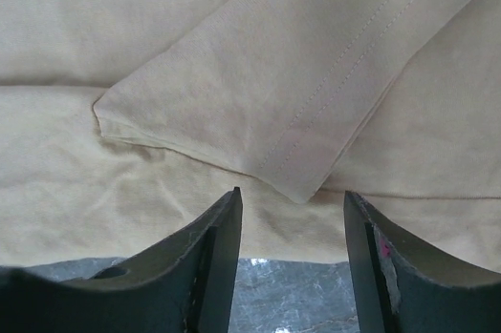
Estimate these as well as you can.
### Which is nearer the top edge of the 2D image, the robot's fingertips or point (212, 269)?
The robot's fingertips

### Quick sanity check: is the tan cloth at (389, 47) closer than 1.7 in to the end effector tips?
No

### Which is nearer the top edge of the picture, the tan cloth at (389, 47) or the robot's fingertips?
The tan cloth at (389, 47)

